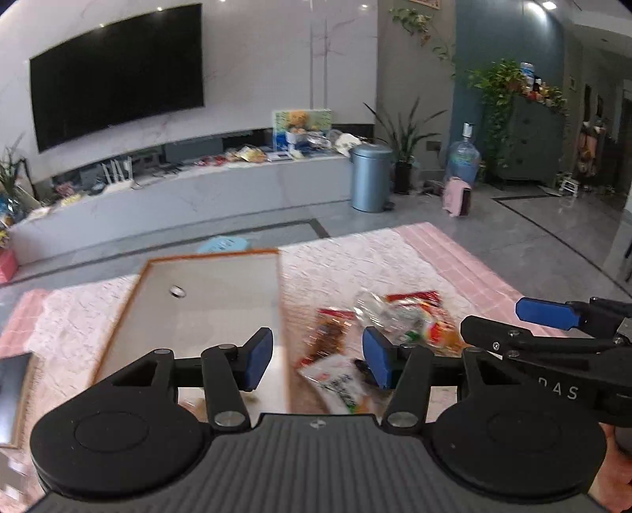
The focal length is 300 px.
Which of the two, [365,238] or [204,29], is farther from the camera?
[204,29]

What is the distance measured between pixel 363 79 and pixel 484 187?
4.935 feet

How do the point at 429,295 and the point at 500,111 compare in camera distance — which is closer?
the point at 429,295

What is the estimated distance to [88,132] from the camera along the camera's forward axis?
1.25 m

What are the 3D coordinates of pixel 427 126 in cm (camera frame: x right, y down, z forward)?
(92.5, -114.4, 214.0)

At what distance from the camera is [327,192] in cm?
187.3

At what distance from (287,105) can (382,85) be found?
0.73m

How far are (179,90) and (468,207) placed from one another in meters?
1.93

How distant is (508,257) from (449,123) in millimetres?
1430

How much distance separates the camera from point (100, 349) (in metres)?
0.39

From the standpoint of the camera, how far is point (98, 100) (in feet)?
3.86

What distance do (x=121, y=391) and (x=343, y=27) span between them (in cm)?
217.9

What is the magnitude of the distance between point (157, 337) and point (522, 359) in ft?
1.51

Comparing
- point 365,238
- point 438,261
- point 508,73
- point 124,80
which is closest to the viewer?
point 438,261

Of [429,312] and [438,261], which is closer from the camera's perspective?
[429,312]

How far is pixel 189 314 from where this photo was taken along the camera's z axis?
0.47 meters

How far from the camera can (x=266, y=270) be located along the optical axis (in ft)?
1.47

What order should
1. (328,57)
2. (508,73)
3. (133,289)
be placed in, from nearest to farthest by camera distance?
(133,289), (328,57), (508,73)

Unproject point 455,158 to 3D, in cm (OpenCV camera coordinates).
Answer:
(117.6, -89.4, 218.8)

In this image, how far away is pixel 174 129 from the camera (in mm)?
1557

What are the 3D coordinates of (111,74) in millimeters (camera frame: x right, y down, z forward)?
(-1185, -1097, 1126)

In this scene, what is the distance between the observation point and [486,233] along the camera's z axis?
63.71 inches

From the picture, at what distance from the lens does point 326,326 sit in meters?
0.45
